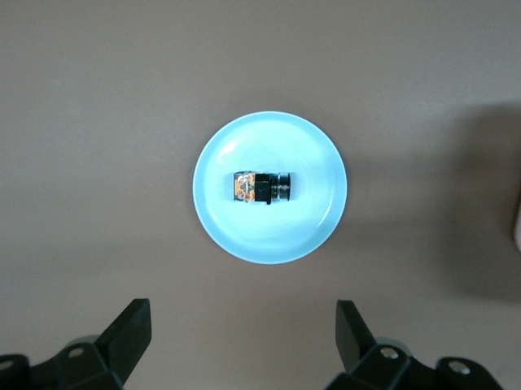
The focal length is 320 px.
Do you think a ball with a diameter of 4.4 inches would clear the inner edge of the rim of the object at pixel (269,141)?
Yes
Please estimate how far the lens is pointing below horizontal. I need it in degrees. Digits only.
82
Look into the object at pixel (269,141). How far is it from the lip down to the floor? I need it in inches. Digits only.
0.4
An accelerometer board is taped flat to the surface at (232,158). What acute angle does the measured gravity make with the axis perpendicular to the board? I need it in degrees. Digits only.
4
